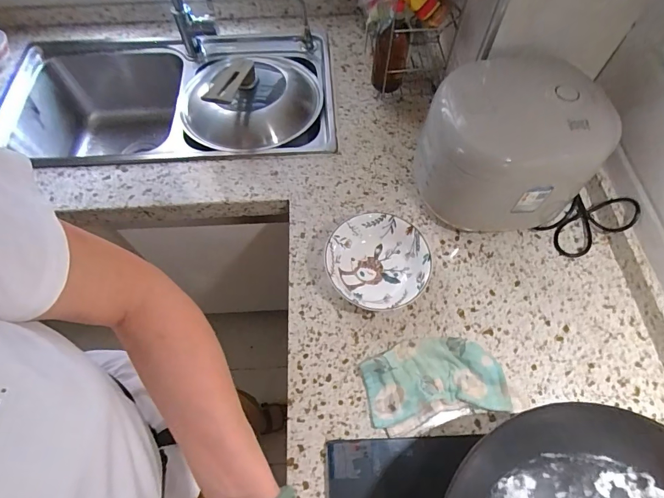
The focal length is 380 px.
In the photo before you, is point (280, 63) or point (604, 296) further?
point (280, 63)

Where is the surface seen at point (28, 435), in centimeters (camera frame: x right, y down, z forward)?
(-16.7, 10.2, 21.0)

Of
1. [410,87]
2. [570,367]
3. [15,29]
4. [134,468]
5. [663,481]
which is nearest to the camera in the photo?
[134,468]

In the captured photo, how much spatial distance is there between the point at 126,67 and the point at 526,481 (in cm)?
118.8

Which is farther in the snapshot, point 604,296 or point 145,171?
point 145,171

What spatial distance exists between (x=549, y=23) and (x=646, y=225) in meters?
0.365

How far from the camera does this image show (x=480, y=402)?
1.829 feet

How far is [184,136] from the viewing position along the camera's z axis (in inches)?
31.47

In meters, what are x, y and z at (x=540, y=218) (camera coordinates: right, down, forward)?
(0.356, -0.053, 0.647)

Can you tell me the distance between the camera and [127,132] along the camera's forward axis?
1073 millimetres

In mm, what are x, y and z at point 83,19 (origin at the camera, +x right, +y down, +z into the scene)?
(-621, -575, 946)

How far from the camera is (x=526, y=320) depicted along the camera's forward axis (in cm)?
62.2

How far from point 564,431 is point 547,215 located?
0.361 metres

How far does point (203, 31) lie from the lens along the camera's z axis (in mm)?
868

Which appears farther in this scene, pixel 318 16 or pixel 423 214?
pixel 318 16

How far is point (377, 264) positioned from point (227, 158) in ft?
1.244

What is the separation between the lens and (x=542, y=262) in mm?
670

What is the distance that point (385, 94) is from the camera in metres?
0.829

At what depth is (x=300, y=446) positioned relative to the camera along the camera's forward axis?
0.541 metres

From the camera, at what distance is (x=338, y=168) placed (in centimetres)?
76.3

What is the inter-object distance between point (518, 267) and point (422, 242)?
7.20 inches

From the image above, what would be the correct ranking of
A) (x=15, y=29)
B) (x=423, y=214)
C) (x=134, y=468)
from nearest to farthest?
(x=134, y=468) → (x=423, y=214) → (x=15, y=29)

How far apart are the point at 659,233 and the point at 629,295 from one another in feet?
0.377
